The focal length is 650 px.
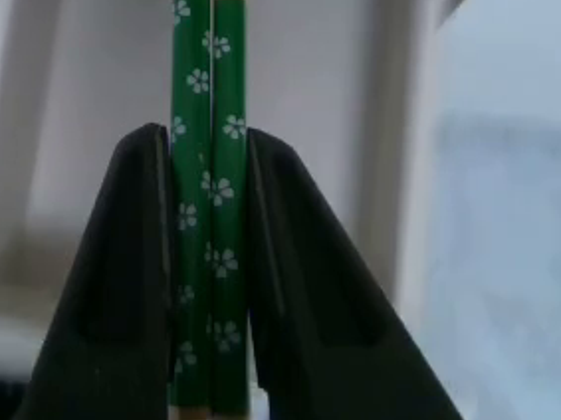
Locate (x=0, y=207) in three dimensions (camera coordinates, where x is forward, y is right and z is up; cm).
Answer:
(54.5, -24.8, 0.2)

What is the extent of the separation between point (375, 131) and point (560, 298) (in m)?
0.490

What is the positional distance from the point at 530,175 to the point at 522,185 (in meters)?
0.017

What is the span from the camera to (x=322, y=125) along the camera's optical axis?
614 millimetres

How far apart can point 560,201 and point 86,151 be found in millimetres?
665

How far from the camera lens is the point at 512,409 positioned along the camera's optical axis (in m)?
0.953

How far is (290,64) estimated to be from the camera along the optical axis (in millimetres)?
600

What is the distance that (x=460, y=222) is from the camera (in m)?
0.962

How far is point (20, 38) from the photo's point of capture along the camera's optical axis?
52.6cm

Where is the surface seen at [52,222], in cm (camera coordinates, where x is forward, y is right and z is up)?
(61.8, -22.6, -1.4)

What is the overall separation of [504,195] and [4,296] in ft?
2.264

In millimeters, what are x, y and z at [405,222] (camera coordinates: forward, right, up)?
(537, 93, -9)

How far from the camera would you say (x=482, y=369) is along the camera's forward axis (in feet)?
3.128

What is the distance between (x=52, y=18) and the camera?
57.6cm

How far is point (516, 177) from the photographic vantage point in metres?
0.967

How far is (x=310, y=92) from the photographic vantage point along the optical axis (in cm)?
60.7
